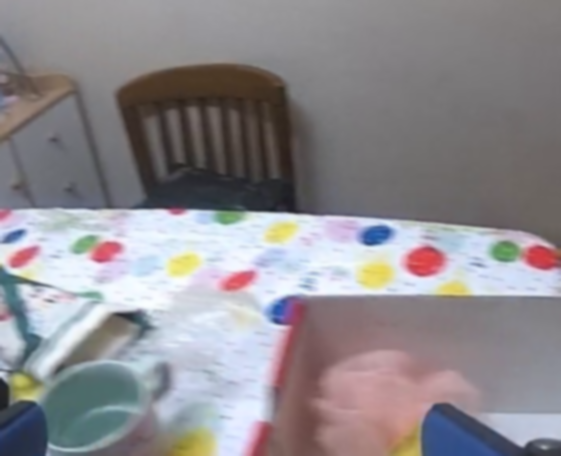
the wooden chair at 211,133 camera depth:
1.42 meters
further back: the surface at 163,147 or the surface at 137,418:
the surface at 163,147
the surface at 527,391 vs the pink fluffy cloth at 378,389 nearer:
the pink fluffy cloth at 378,389
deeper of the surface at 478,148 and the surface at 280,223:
the surface at 478,148
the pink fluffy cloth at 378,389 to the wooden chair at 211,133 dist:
1.16 meters
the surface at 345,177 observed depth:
1.43 meters
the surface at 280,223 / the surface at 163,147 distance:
0.84 meters
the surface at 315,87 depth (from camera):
1.33 meters
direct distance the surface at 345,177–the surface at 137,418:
1.12 meters
